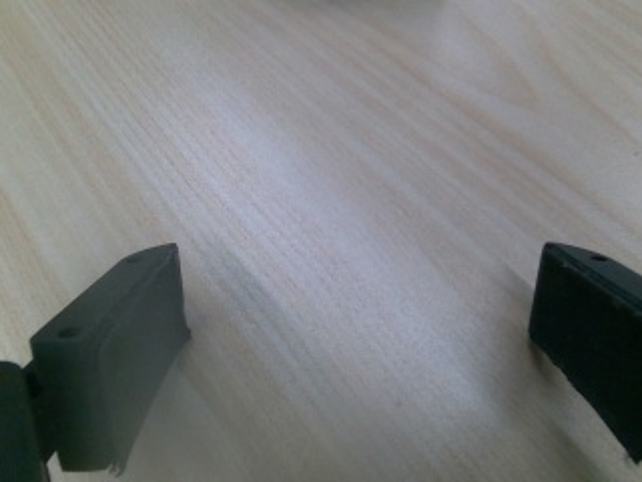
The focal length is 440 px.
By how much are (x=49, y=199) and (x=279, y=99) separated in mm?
70

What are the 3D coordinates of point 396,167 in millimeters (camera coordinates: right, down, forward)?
(21, -20, 121)

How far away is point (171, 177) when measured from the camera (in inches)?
4.72

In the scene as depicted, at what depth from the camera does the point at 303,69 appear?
13.4 centimetres

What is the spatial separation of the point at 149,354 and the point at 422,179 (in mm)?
81

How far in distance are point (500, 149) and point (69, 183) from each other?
12.0 centimetres

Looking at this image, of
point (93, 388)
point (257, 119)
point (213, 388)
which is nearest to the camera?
point (93, 388)

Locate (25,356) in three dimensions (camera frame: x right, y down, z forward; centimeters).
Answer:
(-7.0, 2.7, 10.2)

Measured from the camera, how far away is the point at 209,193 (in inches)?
4.64

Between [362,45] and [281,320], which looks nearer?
[281,320]

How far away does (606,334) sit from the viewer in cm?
7.1

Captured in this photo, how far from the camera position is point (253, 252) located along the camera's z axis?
11.2 cm

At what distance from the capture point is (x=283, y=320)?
0.105 m

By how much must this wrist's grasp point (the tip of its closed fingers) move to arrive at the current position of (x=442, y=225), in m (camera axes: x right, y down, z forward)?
(0.024, -0.010, 0.002)

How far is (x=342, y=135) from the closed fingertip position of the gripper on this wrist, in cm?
3.8

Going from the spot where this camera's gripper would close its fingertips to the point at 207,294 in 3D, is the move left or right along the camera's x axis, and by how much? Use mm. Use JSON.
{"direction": "left", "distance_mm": 36}

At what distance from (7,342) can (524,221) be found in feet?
0.435

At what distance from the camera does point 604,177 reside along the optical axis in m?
0.121

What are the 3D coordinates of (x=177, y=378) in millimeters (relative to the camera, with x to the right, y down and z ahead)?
(-33, 32, 100)

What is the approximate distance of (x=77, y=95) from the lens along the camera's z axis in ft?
0.427

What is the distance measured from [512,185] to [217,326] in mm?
86

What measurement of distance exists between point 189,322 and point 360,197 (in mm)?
54

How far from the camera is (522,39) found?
5.46 inches

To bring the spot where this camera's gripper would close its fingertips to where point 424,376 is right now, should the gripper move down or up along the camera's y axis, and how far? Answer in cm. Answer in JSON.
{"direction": "down", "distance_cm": 2.5}

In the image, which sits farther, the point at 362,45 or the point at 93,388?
the point at 362,45

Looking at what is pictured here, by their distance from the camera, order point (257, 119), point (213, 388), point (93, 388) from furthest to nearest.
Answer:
point (257, 119), point (213, 388), point (93, 388)

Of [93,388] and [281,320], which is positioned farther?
[281,320]
